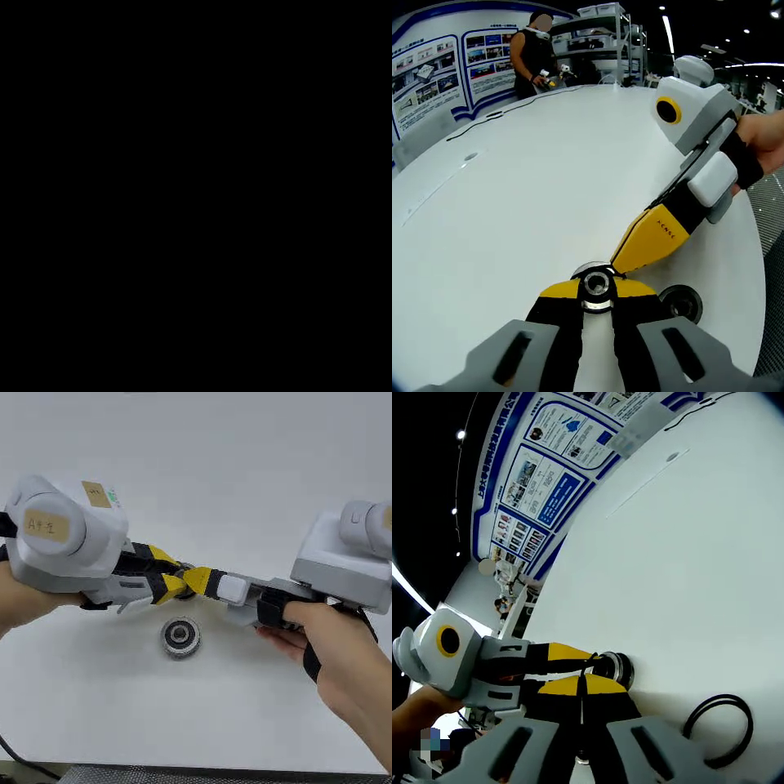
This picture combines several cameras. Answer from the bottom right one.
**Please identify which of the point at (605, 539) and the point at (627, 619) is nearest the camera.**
The point at (627, 619)

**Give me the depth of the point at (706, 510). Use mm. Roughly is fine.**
142 millimetres

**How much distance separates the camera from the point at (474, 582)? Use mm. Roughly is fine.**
3688 millimetres

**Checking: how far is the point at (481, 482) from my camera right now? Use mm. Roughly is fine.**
2013 millimetres

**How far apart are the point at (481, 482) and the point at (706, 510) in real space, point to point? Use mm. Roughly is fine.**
3092 millimetres

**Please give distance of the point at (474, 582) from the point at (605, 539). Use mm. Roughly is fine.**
4410 millimetres

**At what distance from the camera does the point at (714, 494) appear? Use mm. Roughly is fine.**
136 millimetres

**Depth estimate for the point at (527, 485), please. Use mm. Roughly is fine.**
2067 millimetres

